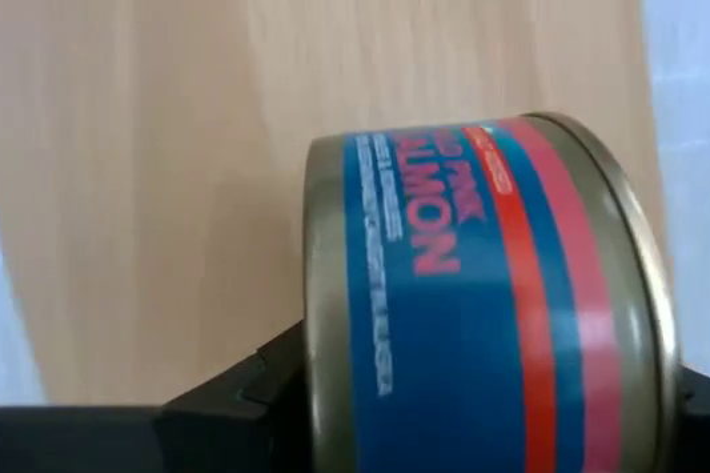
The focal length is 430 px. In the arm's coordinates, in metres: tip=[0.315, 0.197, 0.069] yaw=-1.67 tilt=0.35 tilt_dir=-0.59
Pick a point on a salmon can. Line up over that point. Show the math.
Salmon can: pixel (484, 300)
Spot straight below the gripper: (444, 314)
Error right in the image ≈ -0.008 m, ignoring height (the point only appears right of the landing spot because of the viewpoint)
Error up in the image ≈ 0.013 m
Image right, in the arm's axes = (cos(yaw), sin(yaw)) = (cos(-1.67), sin(-1.67)) = (-0.099, -0.995)
Image up, in the arm's axes = (-sin(yaw), cos(yaw)) = (0.995, -0.099)
Move = error right * image right + error up * image up = -0.008 * (-0.099, -0.995) + 0.013 * (0.995, -0.099) = (0.014, 0.007) m
Target = tip + move = (0.315, 0.197) + (0.014, 0.007) = (0.329, 0.204) m
Length of the move = sqrt(0.014^2 + 0.007^2) = 0.016 m
Lined up already (within 0.02 m)? 0.016 < 0.02, so yes
